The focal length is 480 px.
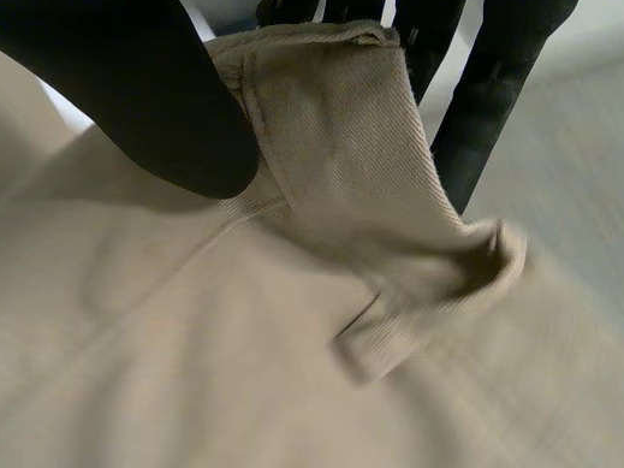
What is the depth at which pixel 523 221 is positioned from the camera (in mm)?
734

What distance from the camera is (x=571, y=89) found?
0.81 metres

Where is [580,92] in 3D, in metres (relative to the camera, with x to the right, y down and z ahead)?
(0.448, -0.238, 0.798)

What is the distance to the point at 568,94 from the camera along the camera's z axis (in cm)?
80.4

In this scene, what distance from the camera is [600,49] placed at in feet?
2.68

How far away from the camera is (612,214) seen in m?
0.69

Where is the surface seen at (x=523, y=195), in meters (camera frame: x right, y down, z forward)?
(0.331, -0.061, 0.753)

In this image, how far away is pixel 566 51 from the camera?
0.83m

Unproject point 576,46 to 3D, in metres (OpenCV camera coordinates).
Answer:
(0.458, -0.325, 0.822)

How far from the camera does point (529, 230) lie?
28.54 inches

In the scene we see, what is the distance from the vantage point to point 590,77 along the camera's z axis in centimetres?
80.3

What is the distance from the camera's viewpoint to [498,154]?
0.80 meters
